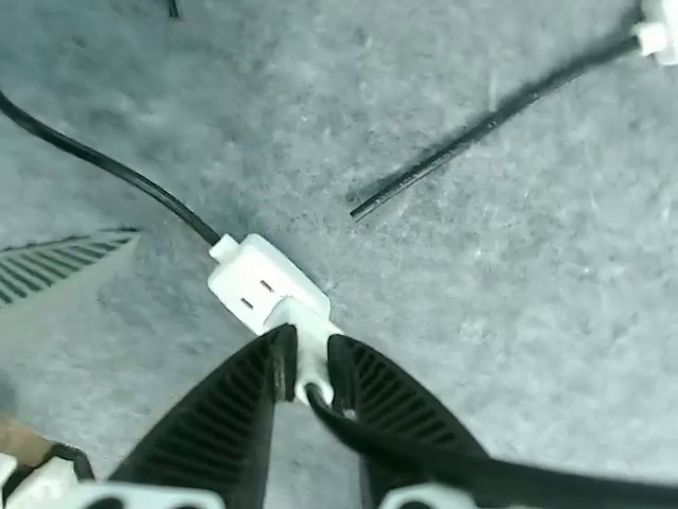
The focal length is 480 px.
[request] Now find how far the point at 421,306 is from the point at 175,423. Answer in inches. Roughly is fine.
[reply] ~6 inches
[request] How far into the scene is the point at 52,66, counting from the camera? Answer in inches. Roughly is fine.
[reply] 7 inches from the camera.
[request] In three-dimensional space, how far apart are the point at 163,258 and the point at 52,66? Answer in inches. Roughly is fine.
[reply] roughly 3 inches
